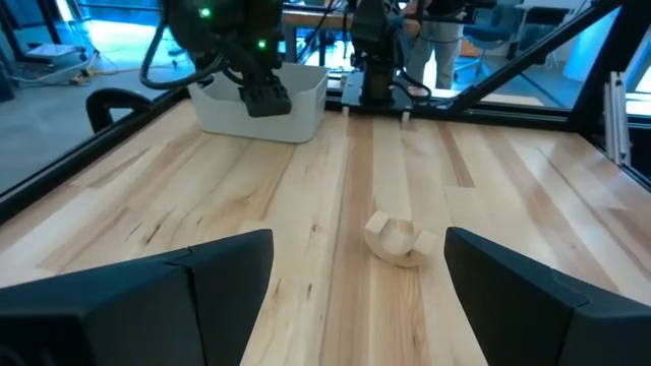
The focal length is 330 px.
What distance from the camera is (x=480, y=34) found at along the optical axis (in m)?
3.371

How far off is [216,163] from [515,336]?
414 millimetres

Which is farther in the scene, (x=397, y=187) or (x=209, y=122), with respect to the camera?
(x=209, y=122)

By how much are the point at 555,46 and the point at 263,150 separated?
48.8cm

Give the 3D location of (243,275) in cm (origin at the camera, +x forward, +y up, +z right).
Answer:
(8.0, -2.2, -2.1)

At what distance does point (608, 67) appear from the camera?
0.523 meters

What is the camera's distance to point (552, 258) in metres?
0.322

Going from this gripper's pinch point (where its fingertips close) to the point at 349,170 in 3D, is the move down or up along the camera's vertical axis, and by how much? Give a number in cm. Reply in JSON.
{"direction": "up", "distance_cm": 4.0}

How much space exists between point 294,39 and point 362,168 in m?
1.576

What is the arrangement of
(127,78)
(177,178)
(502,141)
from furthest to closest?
1. (127,78)
2. (502,141)
3. (177,178)

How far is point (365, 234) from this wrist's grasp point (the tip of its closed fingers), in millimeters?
198

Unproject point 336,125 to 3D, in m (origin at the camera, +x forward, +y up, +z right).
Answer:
(0.555, 0.102, 0.012)

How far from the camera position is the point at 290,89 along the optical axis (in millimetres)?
564

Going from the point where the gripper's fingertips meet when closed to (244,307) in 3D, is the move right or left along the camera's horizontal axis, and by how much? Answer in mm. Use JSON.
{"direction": "left", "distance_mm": 31}

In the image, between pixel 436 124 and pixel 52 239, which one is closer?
pixel 52 239

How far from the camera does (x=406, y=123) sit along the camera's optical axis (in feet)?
1.893

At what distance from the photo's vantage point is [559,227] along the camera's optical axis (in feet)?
1.191

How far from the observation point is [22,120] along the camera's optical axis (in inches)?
91.07

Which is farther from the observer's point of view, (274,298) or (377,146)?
(377,146)

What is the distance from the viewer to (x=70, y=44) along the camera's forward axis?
3.412 m

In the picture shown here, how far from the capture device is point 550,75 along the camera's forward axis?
9.806 feet

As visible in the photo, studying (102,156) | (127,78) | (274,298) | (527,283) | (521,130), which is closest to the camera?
(527,283)

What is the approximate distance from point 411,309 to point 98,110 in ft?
1.788

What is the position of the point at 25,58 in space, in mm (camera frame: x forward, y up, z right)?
(3009, 1178, -2788)

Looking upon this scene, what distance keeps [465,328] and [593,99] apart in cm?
51.6

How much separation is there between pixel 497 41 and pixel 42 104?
4175 millimetres

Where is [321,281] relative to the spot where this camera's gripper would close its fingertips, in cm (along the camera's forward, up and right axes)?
(17.5, -6.3, -1.6)
